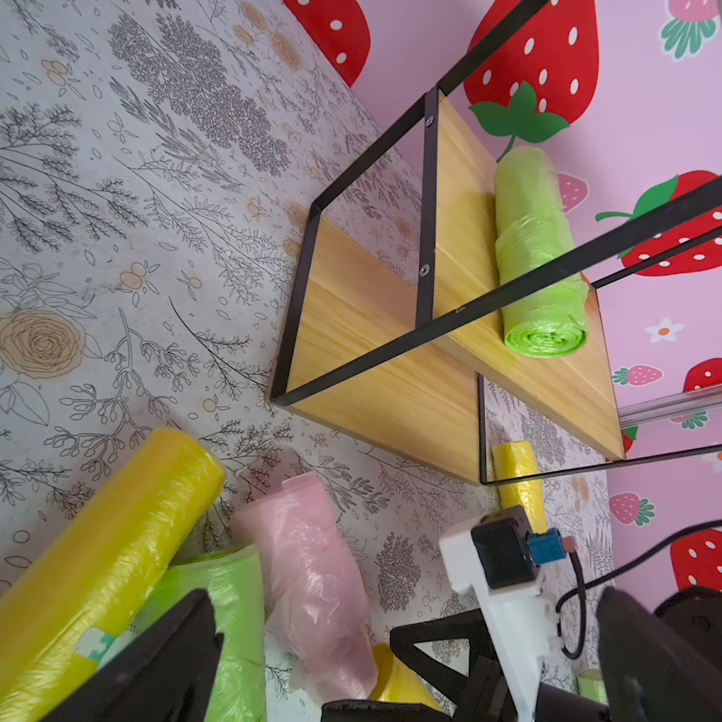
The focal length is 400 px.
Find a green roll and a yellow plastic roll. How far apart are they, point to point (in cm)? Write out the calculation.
Green roll: pixel (546, 322), depth ≈ 24.4 cm
Yellow plastic roll: pixel (33, 650), depth ≈ 17.0 cm
Gap across the image ≈ 27.9 cm
Depth gap = 24.4 - 17.0 = 7.4 cm
Total distance = √(gap across the image² + depth gap²) = √(27.9² + 7.4²) = 28.9 cm
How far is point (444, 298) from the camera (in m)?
0.23
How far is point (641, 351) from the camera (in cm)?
80.3
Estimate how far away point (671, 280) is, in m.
0.68
